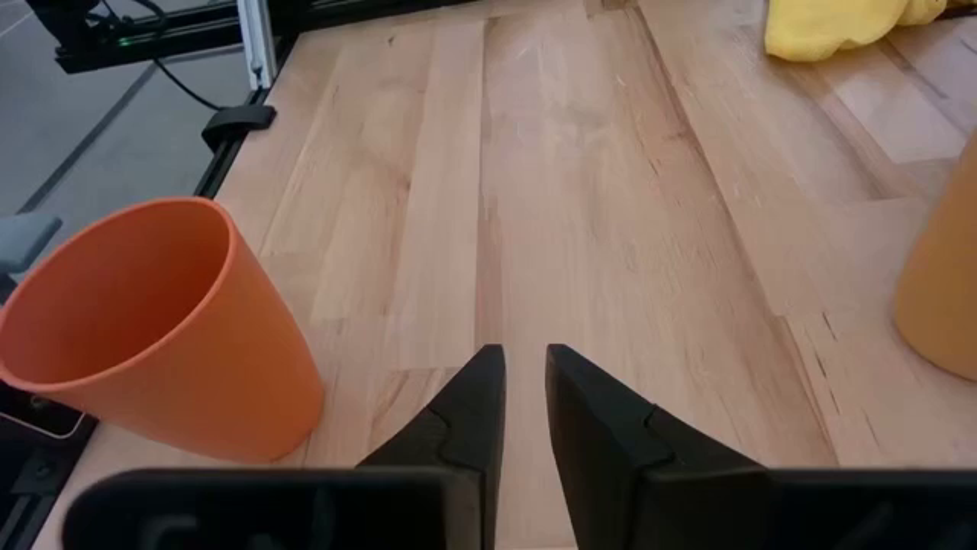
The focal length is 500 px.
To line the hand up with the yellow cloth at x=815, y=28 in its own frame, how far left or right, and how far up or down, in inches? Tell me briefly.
You'd move 8.4 inches right and 3.8 inches up.
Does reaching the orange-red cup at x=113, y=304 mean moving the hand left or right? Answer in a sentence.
In the photo, the orange-red cup at x=113, y=304 is found to the left of the gripper.
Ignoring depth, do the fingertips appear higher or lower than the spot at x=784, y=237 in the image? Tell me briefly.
The fingertips are lower in the image.
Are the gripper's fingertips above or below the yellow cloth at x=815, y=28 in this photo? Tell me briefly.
In the photo, the gripper's fingertips are below the yellow cloth at x=815, y=28.
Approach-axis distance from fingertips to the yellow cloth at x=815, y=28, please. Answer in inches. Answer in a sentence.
Along the gripper's pointing direction, the yellow cloth at x=815, y=28 lies ahead of the fingertips by 10.9 inches.
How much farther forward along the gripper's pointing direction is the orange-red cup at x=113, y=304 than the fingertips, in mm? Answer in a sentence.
The orange-red cup at x=113, y=304 lies ahead of the gripper tips, along the gripper axis, by 74 millimetres.
